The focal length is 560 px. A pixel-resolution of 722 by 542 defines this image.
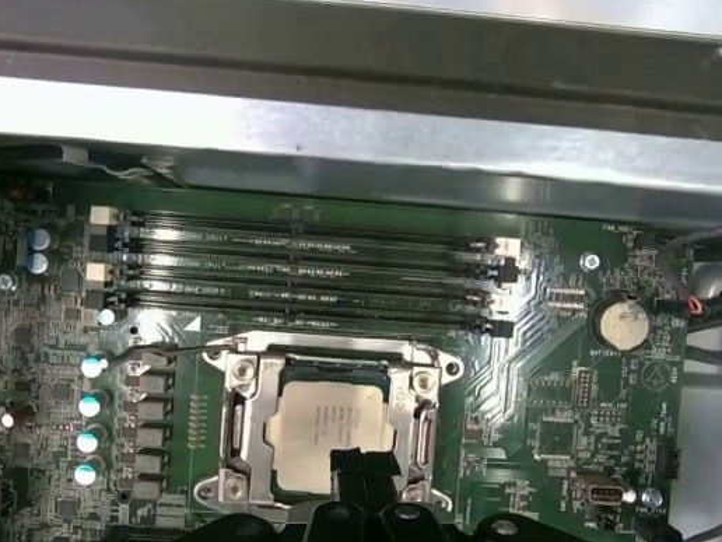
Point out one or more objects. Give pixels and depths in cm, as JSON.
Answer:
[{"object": "case wall", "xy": [344, 144], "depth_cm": 6.9}]

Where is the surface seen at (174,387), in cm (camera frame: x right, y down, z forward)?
(-7.4, 4.6, 21.6)

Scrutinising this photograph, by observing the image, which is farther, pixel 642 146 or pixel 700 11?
pixel 700 11

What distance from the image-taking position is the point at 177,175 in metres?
0.204

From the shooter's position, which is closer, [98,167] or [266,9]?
[266,9]

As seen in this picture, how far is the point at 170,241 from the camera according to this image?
21.2cm

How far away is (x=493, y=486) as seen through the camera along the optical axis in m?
0.231

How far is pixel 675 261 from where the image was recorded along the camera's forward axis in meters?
0.234

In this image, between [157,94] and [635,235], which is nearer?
[157,94]

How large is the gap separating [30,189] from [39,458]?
4.20 inches

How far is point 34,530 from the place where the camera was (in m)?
0.214

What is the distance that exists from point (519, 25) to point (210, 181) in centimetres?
15.8

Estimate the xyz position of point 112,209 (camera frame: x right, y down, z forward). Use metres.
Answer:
(-0.091, -0.023, 0.197)

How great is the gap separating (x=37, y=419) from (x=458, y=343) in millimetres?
171

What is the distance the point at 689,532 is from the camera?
255 millimetres

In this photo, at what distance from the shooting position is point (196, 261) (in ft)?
0.702

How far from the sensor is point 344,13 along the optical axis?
0.067m

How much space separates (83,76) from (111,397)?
178mm
